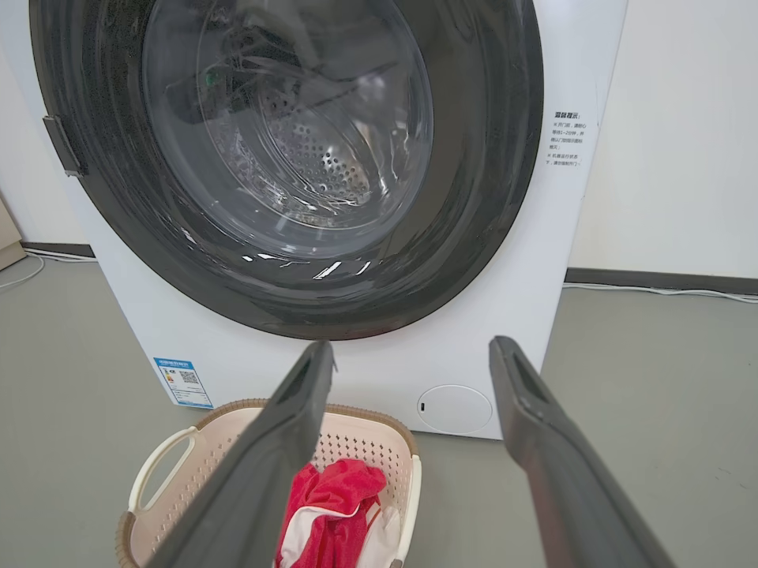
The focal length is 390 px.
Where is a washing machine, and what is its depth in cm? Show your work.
Location: (326, 151)
Opposite edges: (79, 219), (576, 219)
Size in pixels = 576 - 79 = 497 px
Real size: about 62.6 cm
Depth = focal length * real size / size in pixels = 390 * 62.6 / 497 = 49.1 cm
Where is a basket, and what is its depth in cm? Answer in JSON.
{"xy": [364, 435], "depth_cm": 54.4}
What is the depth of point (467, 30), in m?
0.323
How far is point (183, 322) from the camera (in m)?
0.590
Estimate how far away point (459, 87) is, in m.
0.353
